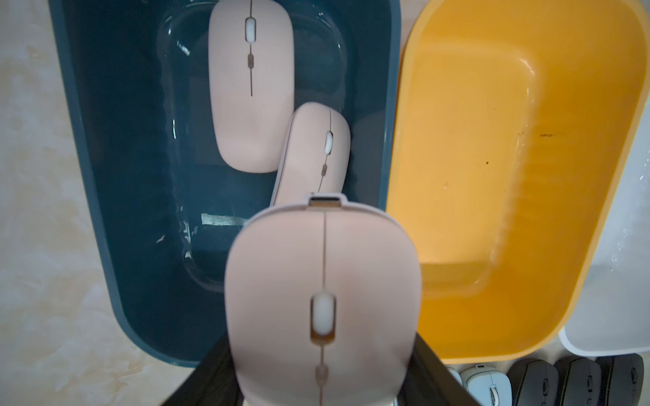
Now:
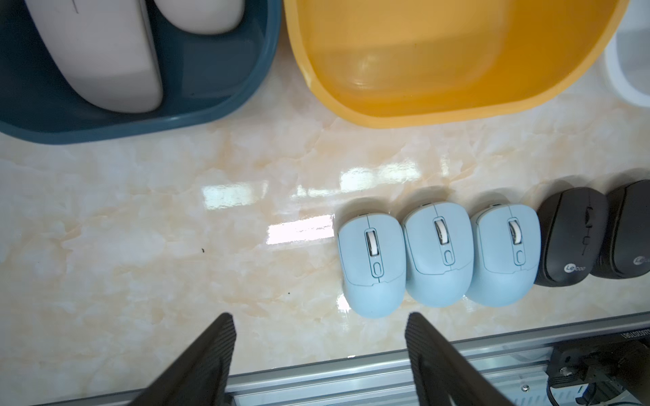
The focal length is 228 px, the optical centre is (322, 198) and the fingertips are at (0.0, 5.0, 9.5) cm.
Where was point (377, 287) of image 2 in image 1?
out of view
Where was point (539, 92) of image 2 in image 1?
[520, 350]
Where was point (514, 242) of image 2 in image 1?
[493, 405]
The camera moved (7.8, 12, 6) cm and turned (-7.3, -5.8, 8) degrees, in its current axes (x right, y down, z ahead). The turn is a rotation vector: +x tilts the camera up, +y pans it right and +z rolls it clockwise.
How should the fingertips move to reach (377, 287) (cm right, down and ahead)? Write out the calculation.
Same point in image 1: out of view, so can't triangulate
Depth by eye ~ 19.8 cm
Right of the camera ~ 4.8 cm
Down from the camera ~ 7.2 cm
Offset = (right, down, depth) - fingertips = (4.8, 7.2, 19.8) - (0.0, 5.0, 9.5) = (4.8, 2.2, 10.3) cm
If I closed now, would that point be between the fingertips? no
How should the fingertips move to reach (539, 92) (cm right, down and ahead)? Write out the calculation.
Same point in image 1: (520, 350)
Lens distortion: small, but non-square pixels can throw off triangulation
Depth by eye ~ 12.0 cm
Right of the camera ~ 11.5 cm
Down from the camera ~ -5.3 cm
Offset = (right, down, depth) - fingertips = (11.5, -5.3, 12.0) - (0.0, 5.0, 9.5) = (11.5, -10.3, 2.5) cm
If I closed now, would that point be between the fingertips? no
